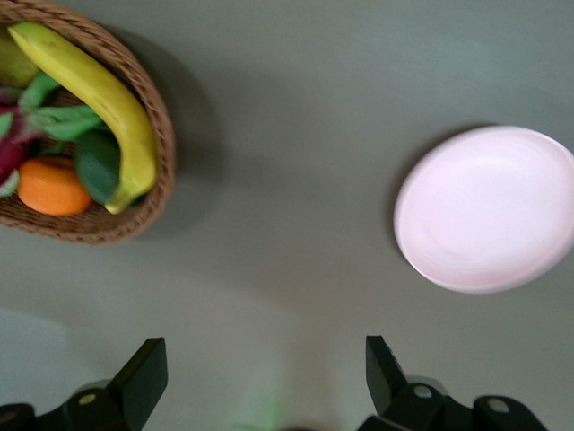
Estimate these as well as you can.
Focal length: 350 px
If only the left half of the picture were blacked out, would the banana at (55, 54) be mostly blacked out too? yes
Where should a robot be, left or right of the banana, to push it away from the side edge of the picture it's nearest? left
